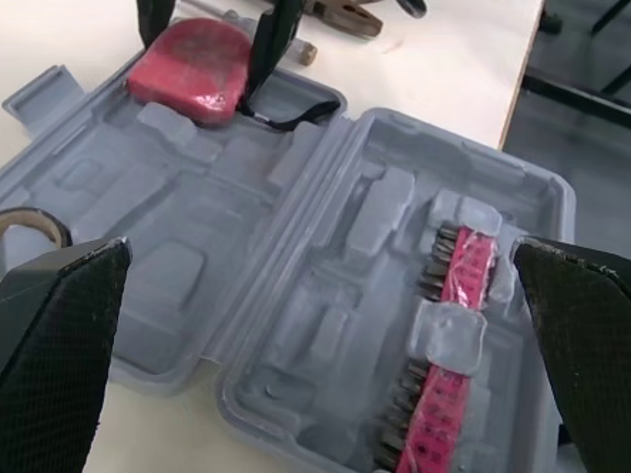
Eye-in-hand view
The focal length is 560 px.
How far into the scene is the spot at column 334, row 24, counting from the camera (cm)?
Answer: Around 39.4 cm.
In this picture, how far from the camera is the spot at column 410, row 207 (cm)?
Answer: Looks like 28.2 cm.
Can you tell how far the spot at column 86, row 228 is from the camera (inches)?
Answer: Around 9.2 in.
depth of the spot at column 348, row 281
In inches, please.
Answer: Its depth is about 9.7 in.
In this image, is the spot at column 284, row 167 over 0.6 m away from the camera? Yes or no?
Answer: no
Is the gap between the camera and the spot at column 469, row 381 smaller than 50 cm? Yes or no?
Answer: yes
